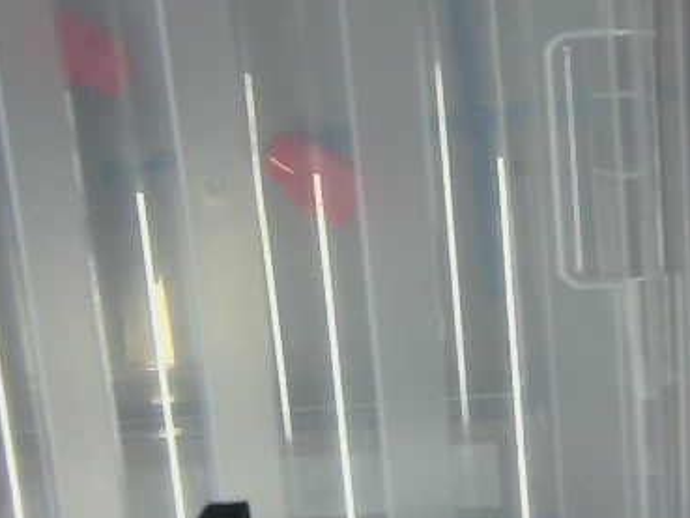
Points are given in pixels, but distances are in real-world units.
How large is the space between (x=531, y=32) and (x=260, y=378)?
148mm

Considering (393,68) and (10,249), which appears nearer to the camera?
(393,68)

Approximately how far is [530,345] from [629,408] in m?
0.041

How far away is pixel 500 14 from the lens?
267 millimetres

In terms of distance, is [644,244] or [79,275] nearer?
[644,244]

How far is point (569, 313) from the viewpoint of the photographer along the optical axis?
0.935ft

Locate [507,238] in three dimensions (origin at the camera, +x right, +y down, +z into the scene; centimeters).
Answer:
(5.4, -0.7, 28.3)

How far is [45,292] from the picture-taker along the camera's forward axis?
310 mm

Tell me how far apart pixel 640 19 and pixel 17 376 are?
242 millimetres

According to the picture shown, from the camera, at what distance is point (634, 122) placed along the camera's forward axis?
0.881 feet

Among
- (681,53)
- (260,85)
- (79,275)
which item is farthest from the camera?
(79,275)

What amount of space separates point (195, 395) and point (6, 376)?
66 mm

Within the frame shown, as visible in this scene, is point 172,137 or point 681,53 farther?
point 172,137

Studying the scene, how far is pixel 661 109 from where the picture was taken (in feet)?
0.874

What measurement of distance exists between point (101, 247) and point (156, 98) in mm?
54

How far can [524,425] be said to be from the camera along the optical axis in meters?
0.295

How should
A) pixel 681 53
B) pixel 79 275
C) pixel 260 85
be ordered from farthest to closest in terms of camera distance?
1. pixel 79 275
2. pixel 260 85
3. pixel 681 53

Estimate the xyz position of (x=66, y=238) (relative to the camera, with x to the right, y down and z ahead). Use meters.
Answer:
(-0.093, -0.007, 0.304)

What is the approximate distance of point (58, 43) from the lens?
0.290m

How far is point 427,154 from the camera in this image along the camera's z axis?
0.919 feet

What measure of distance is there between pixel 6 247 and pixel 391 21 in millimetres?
151

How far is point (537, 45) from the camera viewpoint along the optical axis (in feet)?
0.878

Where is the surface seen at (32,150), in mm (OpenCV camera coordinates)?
(-103, -36, 299)
